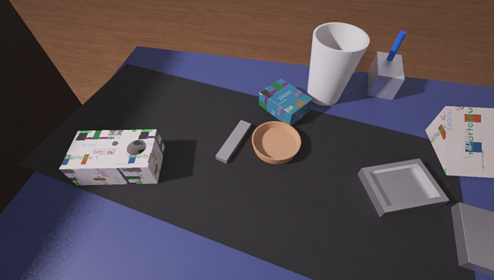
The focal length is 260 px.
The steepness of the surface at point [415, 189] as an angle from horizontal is 0°.
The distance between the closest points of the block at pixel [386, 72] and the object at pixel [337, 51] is 44mm.
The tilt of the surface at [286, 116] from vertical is 0°.
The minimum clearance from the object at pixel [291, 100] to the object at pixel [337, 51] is 20mm.
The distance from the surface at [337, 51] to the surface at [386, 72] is 127mm.
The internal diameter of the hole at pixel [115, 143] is 8mm.
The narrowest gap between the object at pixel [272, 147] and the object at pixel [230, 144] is 14mm.
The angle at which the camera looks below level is 52°.
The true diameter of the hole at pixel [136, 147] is 24mm.
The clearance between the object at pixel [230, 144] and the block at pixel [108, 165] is 74mm.
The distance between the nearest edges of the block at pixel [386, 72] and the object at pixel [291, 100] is 112mm.
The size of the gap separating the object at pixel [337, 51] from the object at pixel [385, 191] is 127mm.
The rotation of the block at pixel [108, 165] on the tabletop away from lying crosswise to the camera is 1°.
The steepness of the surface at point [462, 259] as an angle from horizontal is 90°.
